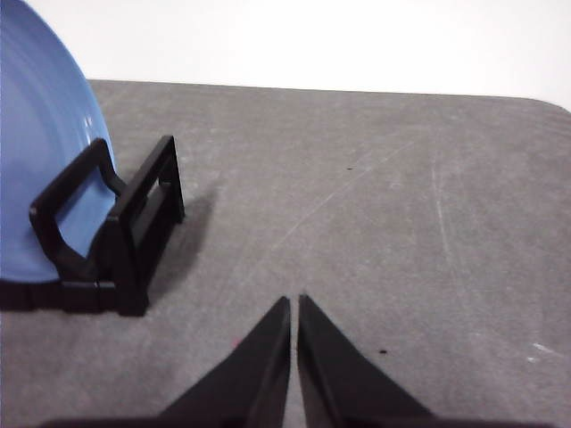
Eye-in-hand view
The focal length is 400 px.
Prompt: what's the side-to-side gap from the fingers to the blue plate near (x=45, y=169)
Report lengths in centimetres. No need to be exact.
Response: 19 cm to the left, more or less.

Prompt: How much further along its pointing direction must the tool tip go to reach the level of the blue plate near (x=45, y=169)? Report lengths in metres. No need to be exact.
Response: About 0.19 m.

